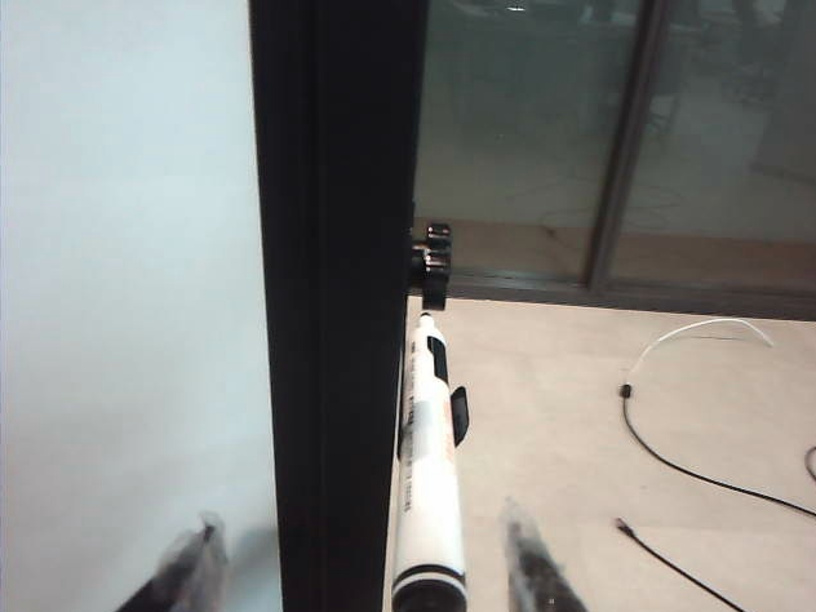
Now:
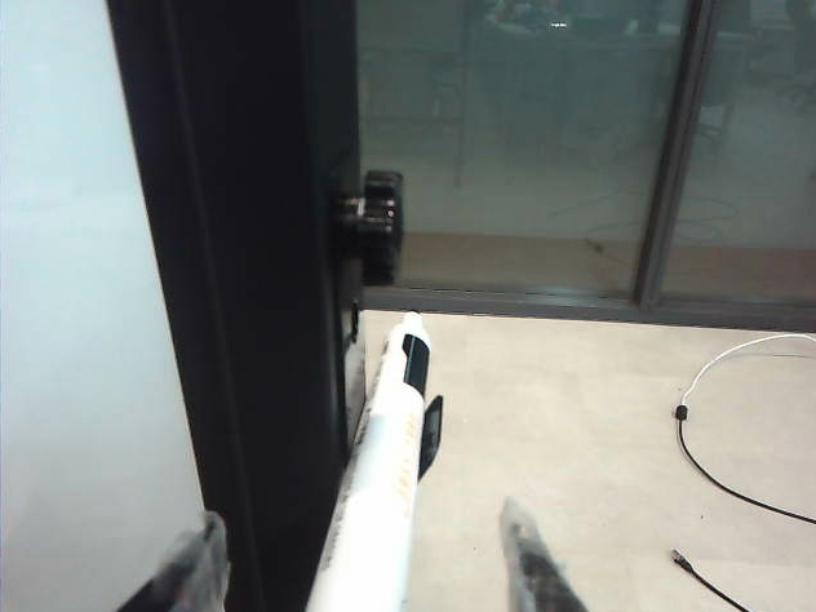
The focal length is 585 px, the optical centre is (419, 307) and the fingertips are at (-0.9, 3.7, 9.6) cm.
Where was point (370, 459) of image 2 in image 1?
[424, 435]
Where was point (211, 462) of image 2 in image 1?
[291, 435]
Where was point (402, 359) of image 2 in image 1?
[429, 357]
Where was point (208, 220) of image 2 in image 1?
[323, 266]
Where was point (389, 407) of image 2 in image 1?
[427, 395]
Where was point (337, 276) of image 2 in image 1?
[405, 305]
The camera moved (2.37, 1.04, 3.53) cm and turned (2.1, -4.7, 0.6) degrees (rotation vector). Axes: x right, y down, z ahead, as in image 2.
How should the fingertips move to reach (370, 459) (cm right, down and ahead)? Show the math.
Match in image 1: (424, 435)
Lens distortion: small
Without the rotation = (424, 435) rotated by (-2.1, 4.7, -0.6) degrees = (474, 458)
Shift in x = 474 - 370 = 104 px
Pixels from centre = 474 - 419 = 55 px
Depth = (focal length * move right - pixels from centre * move ahead) / shift = (585 * 2.37 - 55 * 3.53) / 104 = (1386.45 - 194.15) / 104 = 1192.3 / 104 = 11.5 cm
Right of the camera = (x - centre x) * depth / focal length = (370 - 419) * 11.5 / 585 = -1.0 cm
Down from the camera = (y - centre y) * depth / focal length = (459 - 307) * 11.5 / 585 = 3.0 cm
Offset = (right, down, depth) - fingertips = (-1.0, 3.0, 11.5) - (-0.9, 3.7, 9.6) = (-0.1, -0.7, 1.9) cm
Between the fingers? no
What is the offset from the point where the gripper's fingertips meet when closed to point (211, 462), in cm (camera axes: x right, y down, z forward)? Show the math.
Match in image 1: (291, 435)
Lens distortion: small
Without the rotation = (291, 435) rotated by (-2.1, 4.7, -0.6) degrees = (341, 457)
Shift in x = 341 - 211 = 130 px
Pixels from centre = 341 - 419 = -78 px
Depth = (focal length * move right - pixels from centre * move ahead) / shift = (585 * 2.37 - (-78) * 3.53) / 130 = (1386.45 - (-275.34)) / 130 = 1661.79 / 130 = 12.8 cm
Right of the camera = (x - centre x) * depth / focal length = (211 - 419) * 12.8 / 585 = -4.6 cm
Down from the camera = (y - centre y) * depth / focal length = (462 - 307) * 12.8 / 585 = 3.4 cm
Offset = (right, down, depth) - fingertips = (-4.6, 3.4, 12.8) - (-0.9, 3.7, 9.6) = (-3.7, -0.3, 3.2) cm
Between the fingers? no
